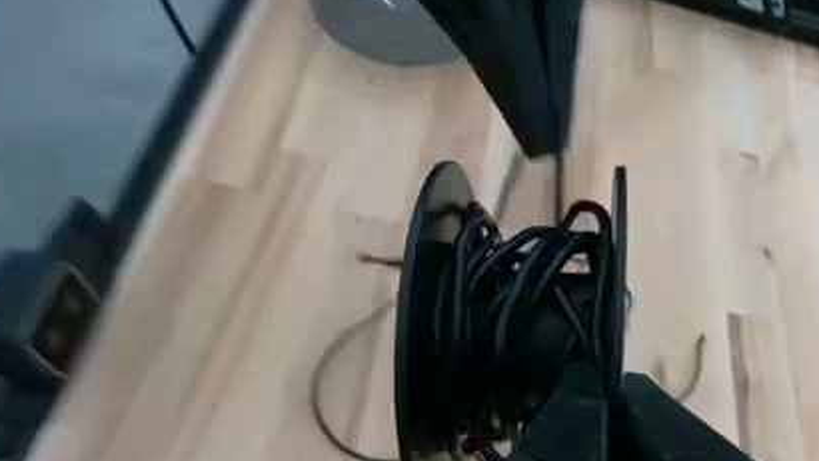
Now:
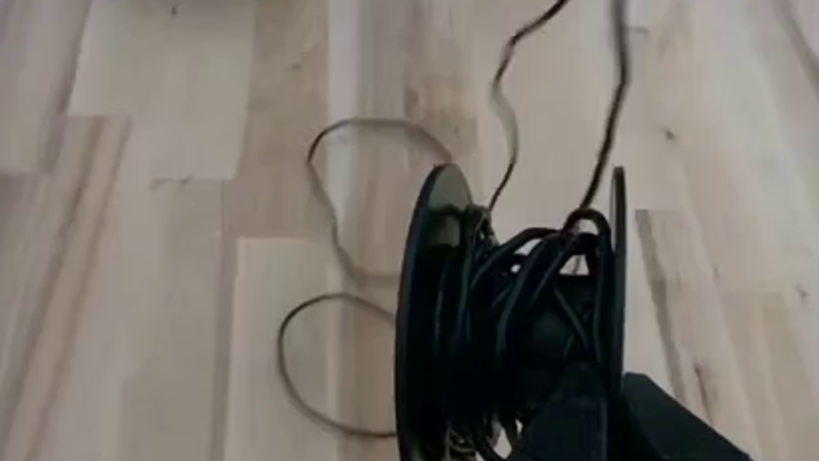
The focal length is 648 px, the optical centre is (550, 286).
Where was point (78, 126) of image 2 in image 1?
[284, 159]
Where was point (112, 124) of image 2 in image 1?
[310, 164]
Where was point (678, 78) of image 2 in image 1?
[780, 204]
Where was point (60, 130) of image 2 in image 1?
[271, 159]
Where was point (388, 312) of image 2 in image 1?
hidden
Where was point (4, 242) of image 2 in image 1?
[215, 240]
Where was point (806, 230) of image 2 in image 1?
out of view
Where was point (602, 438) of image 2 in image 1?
on the gripper
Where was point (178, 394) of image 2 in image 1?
[327, 392]
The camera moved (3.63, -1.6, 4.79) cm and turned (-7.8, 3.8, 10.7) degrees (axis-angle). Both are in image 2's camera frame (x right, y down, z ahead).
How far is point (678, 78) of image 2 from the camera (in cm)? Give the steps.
In image 1: (780, 204)
Lens distortion: small
Corrected for the turn = (780, 204) rotated by (7.8, -3.8, -10.7) degrees = (712, 77)
Shift in x = 712 - 678 = 34 px
Pixels from centre = 712 - 550 = 162 px
Depth = (focal length · move right - pixels from centre · move ahead) / shift = (648 · 3.63 - 162 · 4.79) / 34 = (2352.24 - 775.98) / 34 = 1576.26 / 34 = 46.4 cm
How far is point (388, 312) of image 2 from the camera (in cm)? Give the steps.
In image 1: hidden, so can't triangulate
Estimated depth ≈ 33.2 cm
